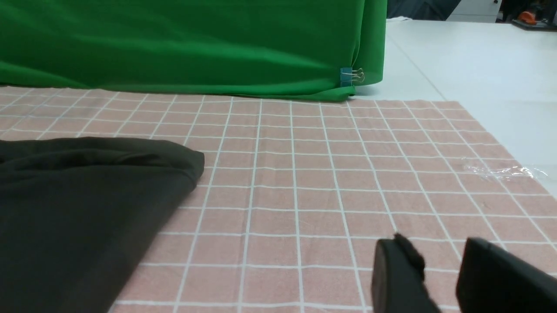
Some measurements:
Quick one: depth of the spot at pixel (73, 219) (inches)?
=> 13.5
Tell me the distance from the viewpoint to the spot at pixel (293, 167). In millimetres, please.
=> 467
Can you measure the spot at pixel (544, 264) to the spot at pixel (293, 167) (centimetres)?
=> 26.1
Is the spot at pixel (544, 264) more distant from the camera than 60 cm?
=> no
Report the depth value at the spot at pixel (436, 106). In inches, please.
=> 24.9
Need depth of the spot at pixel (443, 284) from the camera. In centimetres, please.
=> 31.8
